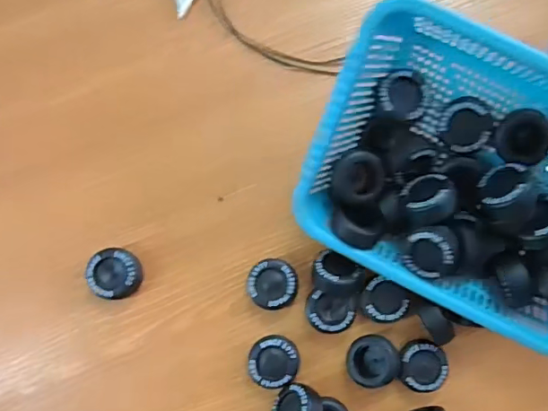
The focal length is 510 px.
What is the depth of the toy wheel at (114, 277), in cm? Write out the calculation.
Edges: (84, 274), (143, 274)
True size ≈ 5.9 cm
Size in the image = 143 − 84 = 59 px
Distance = focal length × true size ÷ size in the image = 510 × 5.9 ÷ 59 = 51.0 cm
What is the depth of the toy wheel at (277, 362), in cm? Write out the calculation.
Edges: (273, 335), (273, 390)
True size ≈ 5.5 cm
Size in the image = 390 − 335 = 55 px
Distance = focal length × true size ÷ size in the image = 510 × 5.5 ÷ 55 = 51.0 cm
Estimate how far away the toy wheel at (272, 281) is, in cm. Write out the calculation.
Edges: (246, 284), (299, 284)
True size ≈ 5.4 cm
Size in the image = 299 − 246 = 53 px
Distance = focal length × true size ÷ size in the image = 510 × 5.4 ÷ 53 = 52.0 cm
